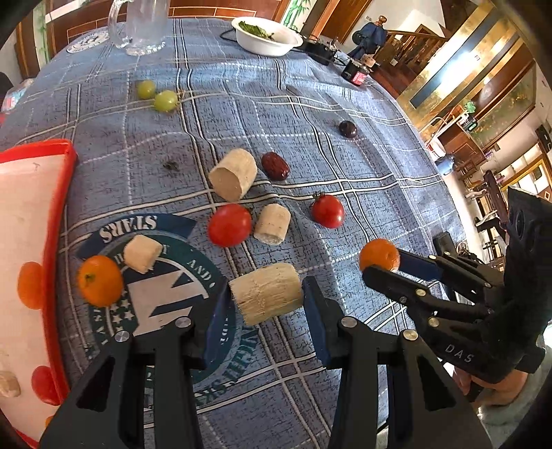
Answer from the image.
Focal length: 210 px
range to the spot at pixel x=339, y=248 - 197 mm.
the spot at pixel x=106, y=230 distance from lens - 136 mm.
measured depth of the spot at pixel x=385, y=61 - 2259 mm.
